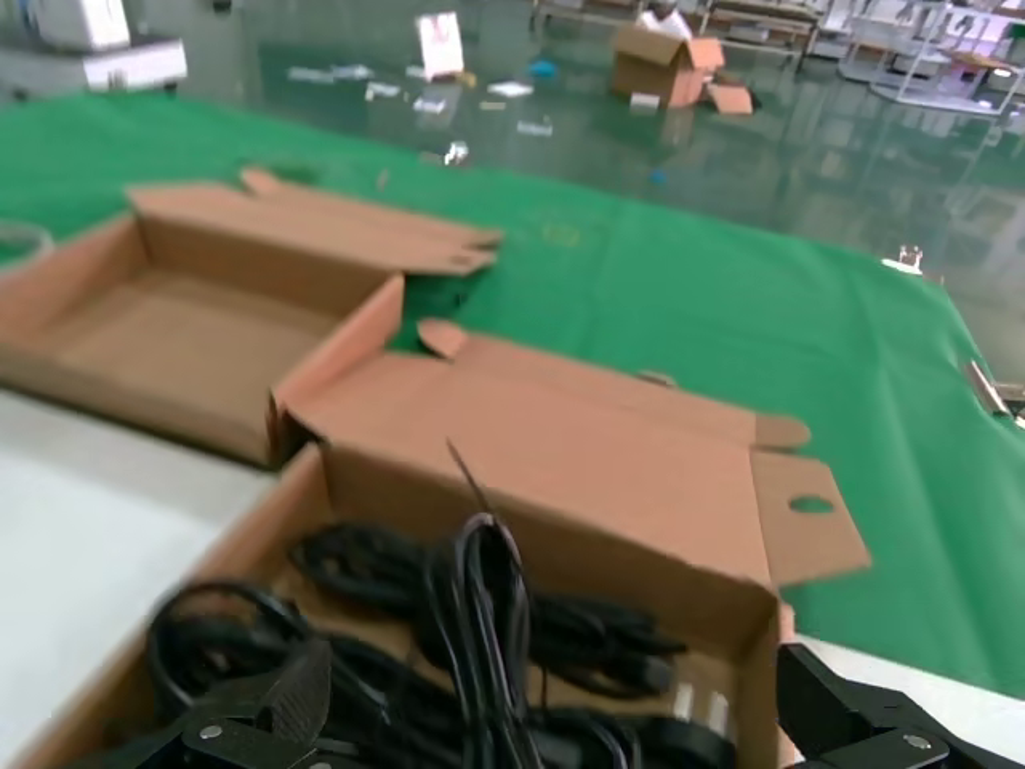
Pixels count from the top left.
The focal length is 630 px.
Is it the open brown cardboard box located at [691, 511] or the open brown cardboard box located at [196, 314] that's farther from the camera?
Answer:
the open brown cardboard box located at [196, 314]
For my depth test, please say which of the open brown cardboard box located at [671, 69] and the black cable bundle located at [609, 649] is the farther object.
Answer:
the open brown cardboard box
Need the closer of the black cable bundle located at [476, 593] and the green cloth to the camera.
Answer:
the black cable bundle
